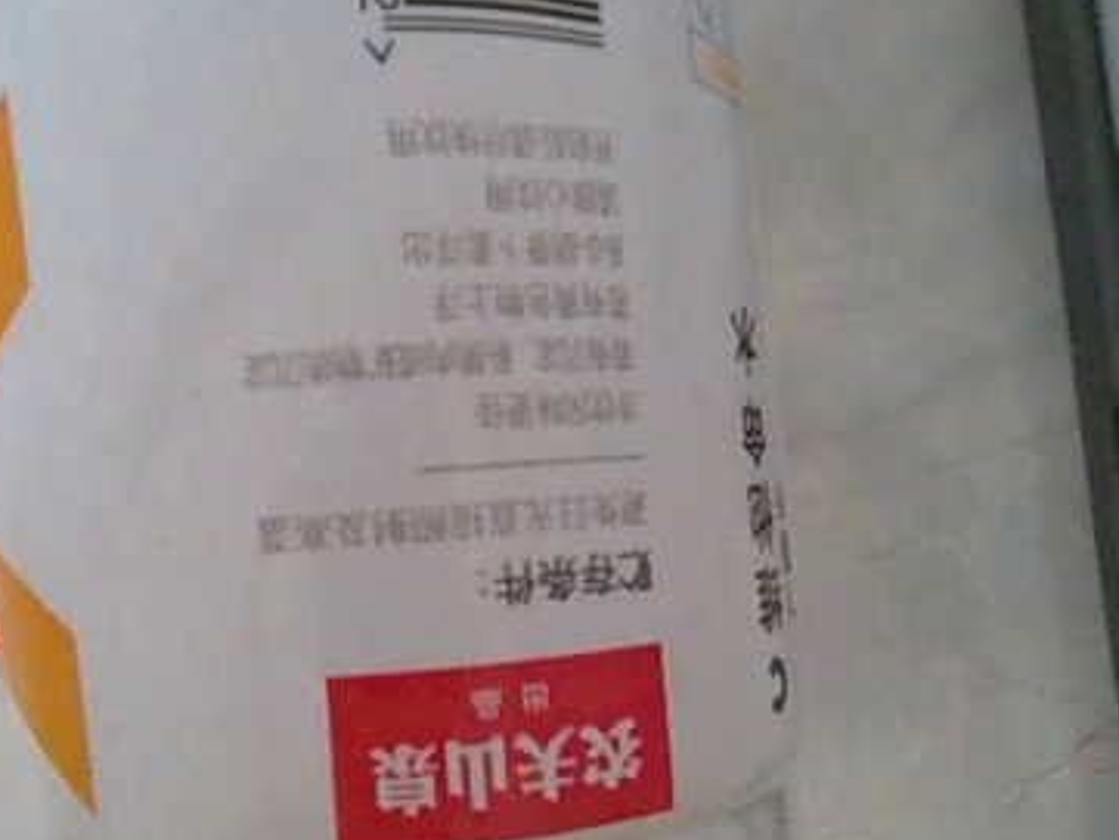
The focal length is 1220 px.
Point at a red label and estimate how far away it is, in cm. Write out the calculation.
Position in the image: (506, 751)
Opposite edges: (337, 770), (667, 735)
Size in pixels = sqrt((667 - 337)**2 + (770 - 735)**2) = 332 px
Actual size ~ 2.0 cm
Depth = focal length * actual size / size in pixels = 1220 * 2.0 / 332 = 7.3 cm
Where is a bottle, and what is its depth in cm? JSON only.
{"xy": [336, 168], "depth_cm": 6.9}
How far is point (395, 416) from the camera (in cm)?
7.0
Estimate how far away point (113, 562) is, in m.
0.07
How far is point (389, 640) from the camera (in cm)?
7.0
